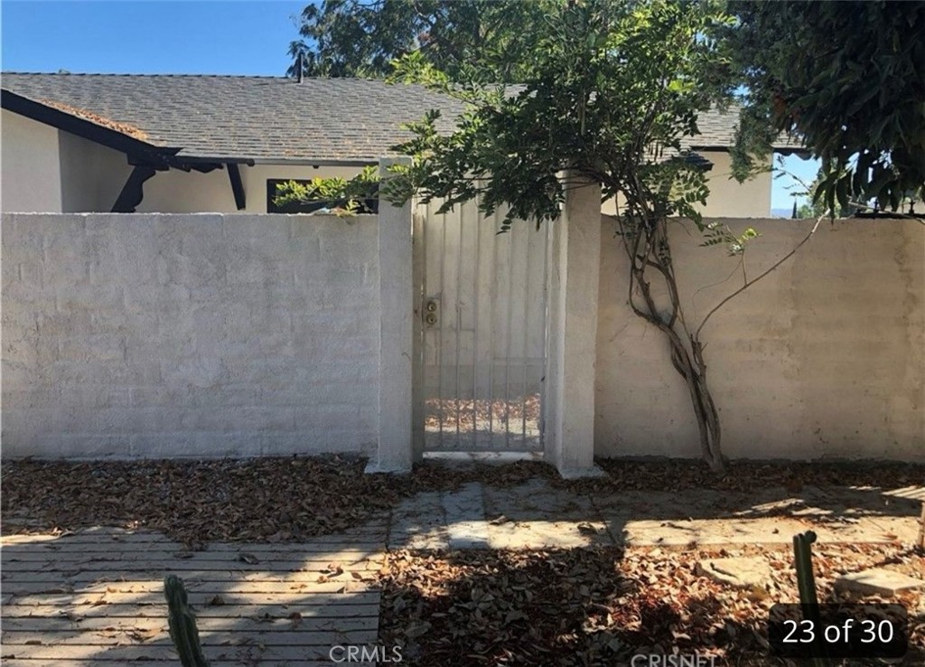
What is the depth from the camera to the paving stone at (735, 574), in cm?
370.5
